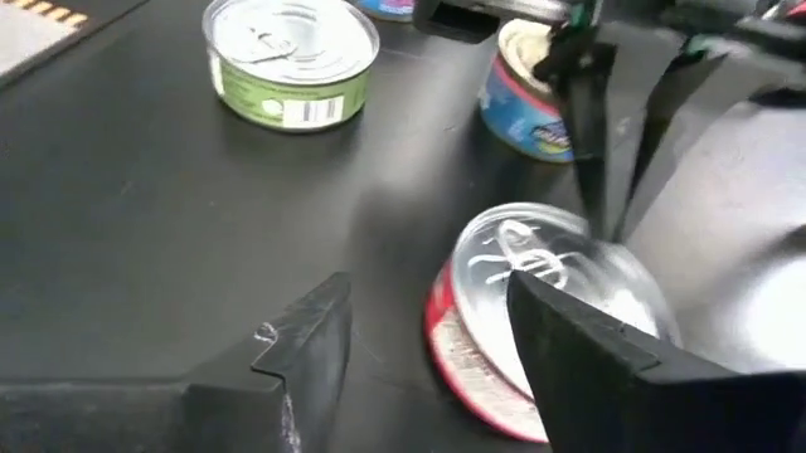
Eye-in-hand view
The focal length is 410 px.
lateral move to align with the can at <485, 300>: Right by 19 mm.
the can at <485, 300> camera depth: 144 mm.
